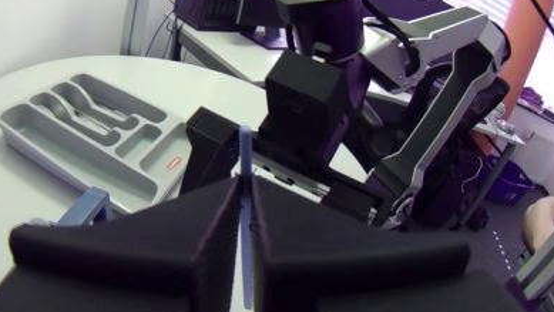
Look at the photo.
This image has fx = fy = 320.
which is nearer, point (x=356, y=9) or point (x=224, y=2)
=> Point (x=356, y=9).
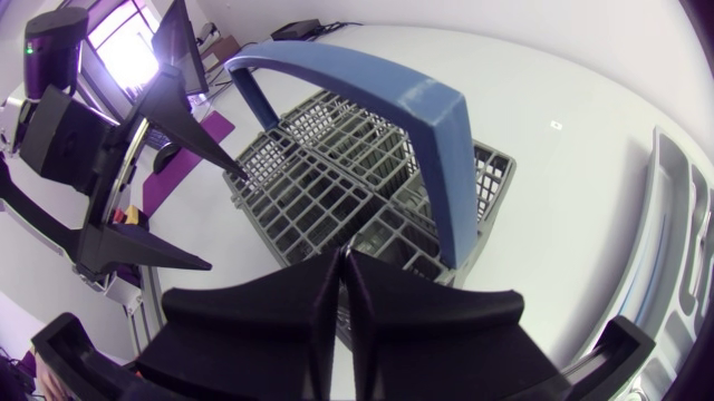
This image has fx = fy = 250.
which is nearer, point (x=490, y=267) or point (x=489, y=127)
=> Point (x=490, y=267).
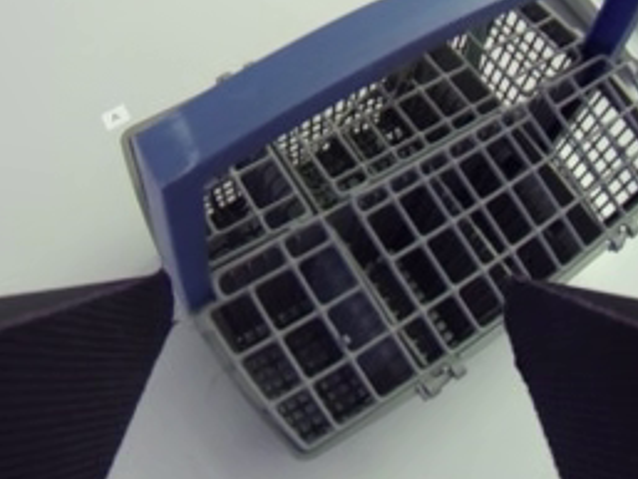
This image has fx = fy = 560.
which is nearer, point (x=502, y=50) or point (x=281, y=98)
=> Point (x=281, y=98).
